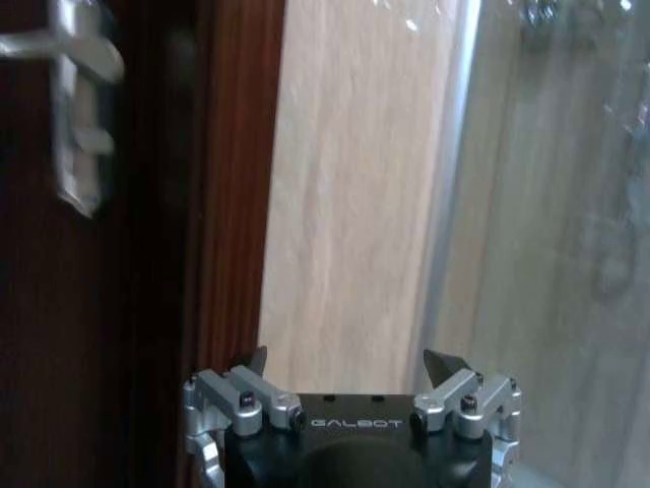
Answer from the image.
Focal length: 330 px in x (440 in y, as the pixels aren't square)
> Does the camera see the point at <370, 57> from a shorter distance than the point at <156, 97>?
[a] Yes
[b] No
b
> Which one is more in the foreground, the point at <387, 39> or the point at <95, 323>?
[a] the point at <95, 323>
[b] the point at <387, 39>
a
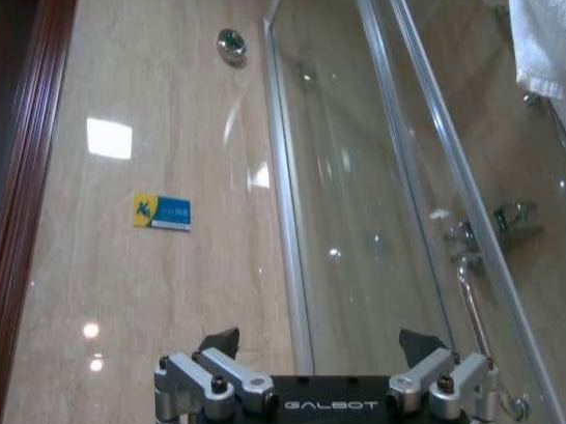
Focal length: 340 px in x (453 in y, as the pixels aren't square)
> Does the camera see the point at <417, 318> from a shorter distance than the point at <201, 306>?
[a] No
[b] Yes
b
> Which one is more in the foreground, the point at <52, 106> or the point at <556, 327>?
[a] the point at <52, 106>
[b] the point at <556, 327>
a
